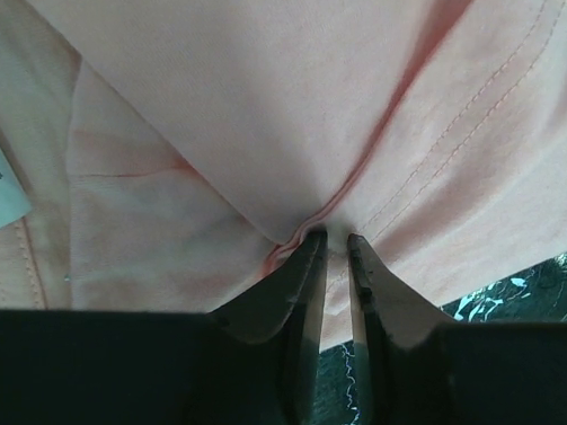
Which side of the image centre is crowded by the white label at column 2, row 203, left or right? left
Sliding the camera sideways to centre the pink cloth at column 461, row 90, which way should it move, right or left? right
